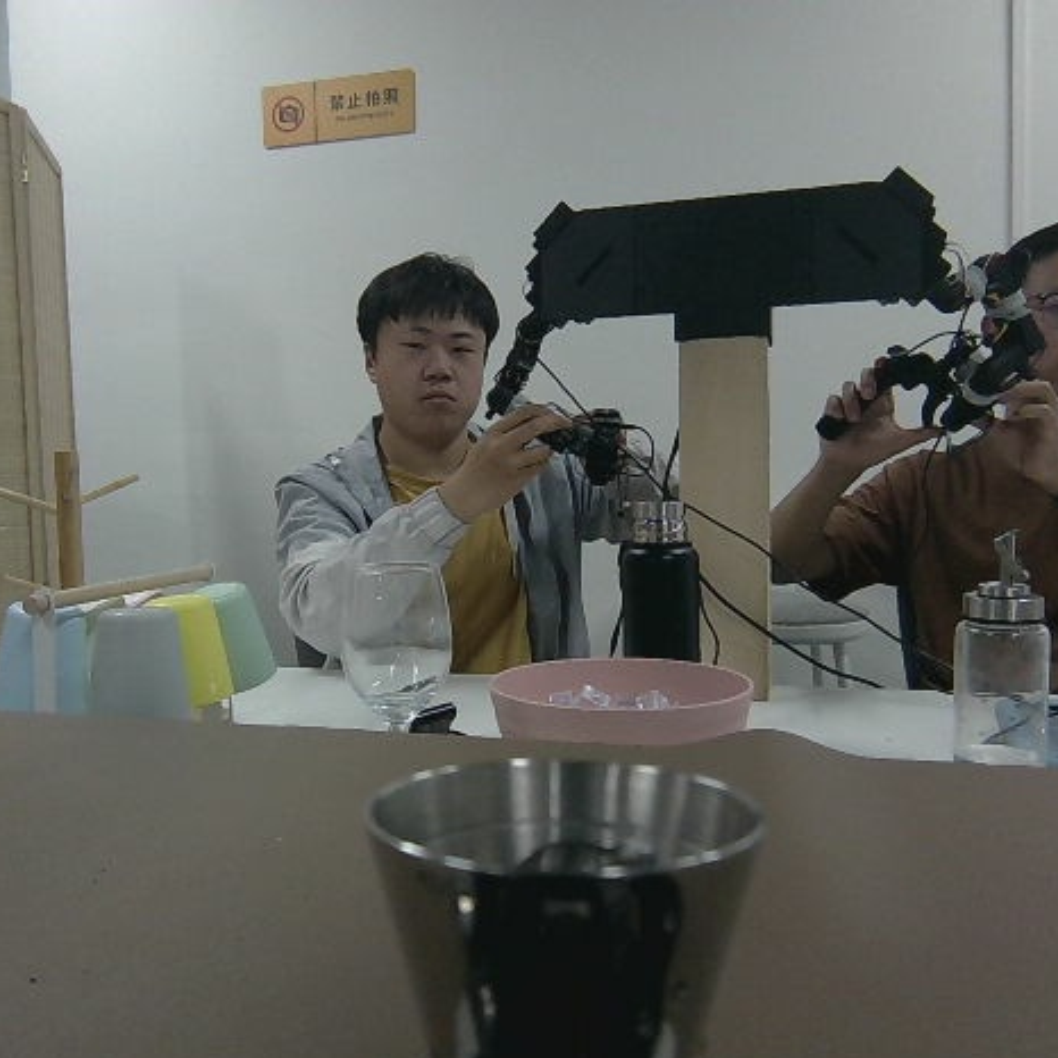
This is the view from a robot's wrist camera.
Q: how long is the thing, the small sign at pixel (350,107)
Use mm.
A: 390
